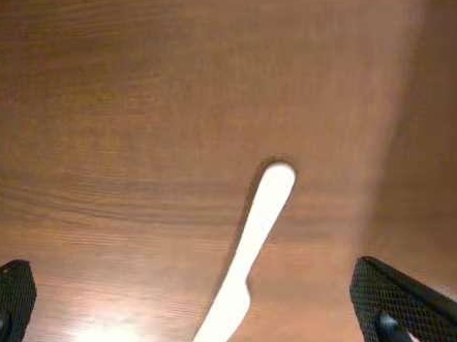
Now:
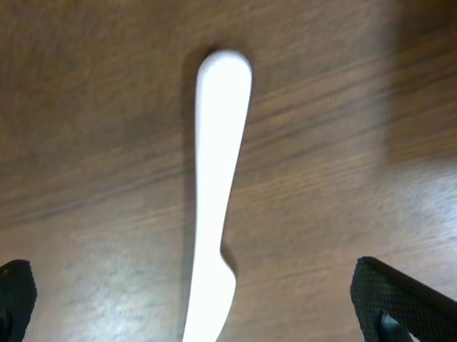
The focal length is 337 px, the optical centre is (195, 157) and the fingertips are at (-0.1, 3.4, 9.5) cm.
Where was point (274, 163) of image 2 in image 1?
[296, 235]
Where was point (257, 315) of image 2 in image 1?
[256, 337]
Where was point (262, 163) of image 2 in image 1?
[288, 233]
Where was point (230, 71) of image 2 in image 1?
[283, 175]
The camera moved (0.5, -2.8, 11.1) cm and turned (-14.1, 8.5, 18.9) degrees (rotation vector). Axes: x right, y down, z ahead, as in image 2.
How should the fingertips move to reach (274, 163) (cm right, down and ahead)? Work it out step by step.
In image 1: (296, 235)
Lens distortion: small
Corrected for the turn = (296, 235) rotated by (14.1, -8.5, -18.9) degrees = (248, 124)
Disparity in y = 124 − 163 = -39 px
Pixels from centre = 124 − 157 = -33 px
Depth = (focal length × move down − pixels from centre × move ahead) / disparity = (337 × (-2.8) − (-33) × 11.1) / (-39) = (-943.6 − (-366.3)) / (-39) = -577.3 / (-39) = 14.8 cm
Right of the camera = (x − centre x) × depth / focal length = (274 − 195) × 14.8 / 337 = 3.5 cm
Down from the camera = (y − centre y) × depth / focal length = (163 − 157) × 14.8 / 337 = 0.3 cm
From the fingertips = (right, down, depth) − fingertips = (3.5, 0.3, 14.8) − (-0.1, 3.4, 9.5) = (3.6, -3.1, 5.3) cm
Between the fingers? no
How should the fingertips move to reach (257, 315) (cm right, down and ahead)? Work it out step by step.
In image 1: (256, 337)
Lens distortion: small
Corrected for the turn = (256, 337) rotated by (14.1, -8.5, -18.9) degrees = (239, 222)
Disparity in y = 222 − 315 = -93 px
Pixels from centre = 222 − 157 = 65 px
Depth = (focal length × move down − pixels from centre × move ahead) / disparity = (337 × (-2.8) − 65 × 11.1) / (-93) = (-943.6 − 721.5) / (-93) = -1665.1 / (-93) = 17.9 cm
Right of the camera = (x − centre x) × depth / focal length = (257 − 195) × 17.9 / 337 = 3.3 cm
Down from the camera = (y − centre y) × depth / focal length = (315 − 157) × 17.9 / 337 = 8.4 cm
From the fingertips = (right, down, depth) − fingertips = (3.3, 8.4, 17.9) − (-0.1, 3.4, 9.5) = (3.4, 5.0, 8.4) cm
Between the fingers? no
